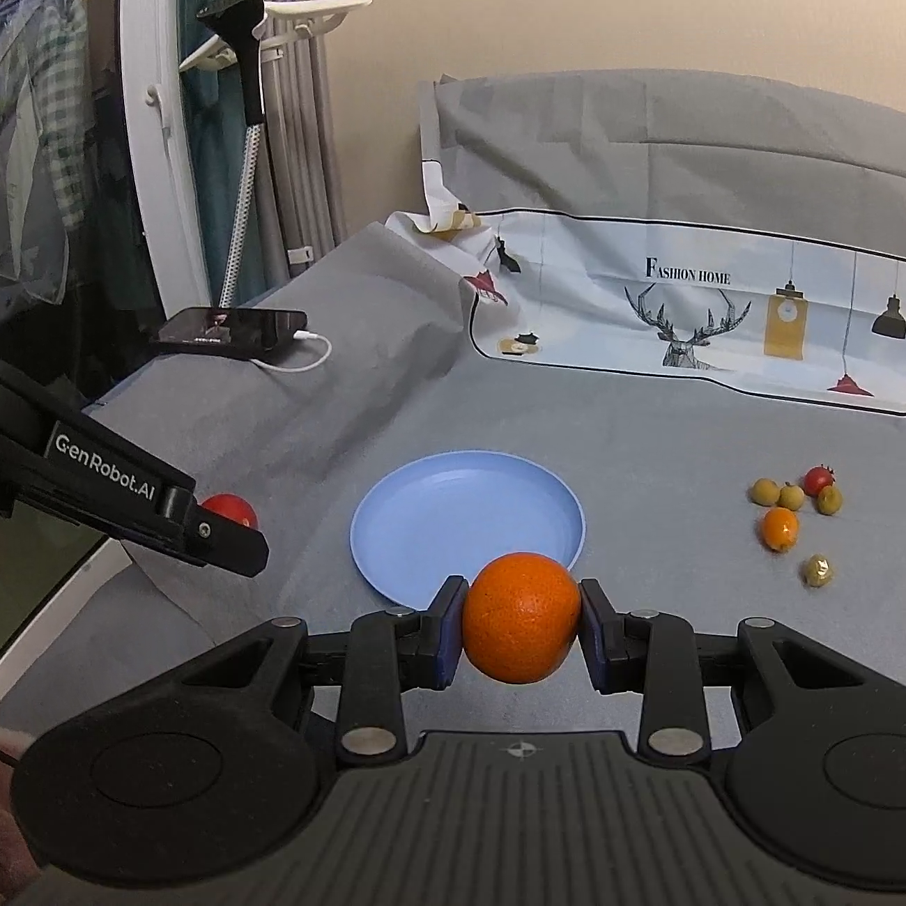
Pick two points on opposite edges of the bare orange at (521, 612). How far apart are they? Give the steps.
True size: about 3.3 cm
Edges: (500, 681), (540, 554)
Size in pixels = sqrt((540 - 500)^2 + (681 - 554)^2) = 133 px
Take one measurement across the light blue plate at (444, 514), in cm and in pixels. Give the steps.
True size: about 19.4 cm
Edges: (353, 553), (572, 492)
Size in pixels = sqrt((572 - 353)^2 + (553 - 492)^2) = 227 px
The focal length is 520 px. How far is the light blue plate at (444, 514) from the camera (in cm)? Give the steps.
Depth = focal length * true size / size in pixels = 520 * 19.4 / 227 = 44.4 cm
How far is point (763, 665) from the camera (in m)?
0.074
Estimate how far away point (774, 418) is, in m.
0.579
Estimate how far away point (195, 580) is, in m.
0.321
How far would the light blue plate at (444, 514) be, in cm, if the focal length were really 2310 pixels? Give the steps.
Depth = focal length * true size / size in pixels = 2310 * 19.4 / 227 = 197.4 cm
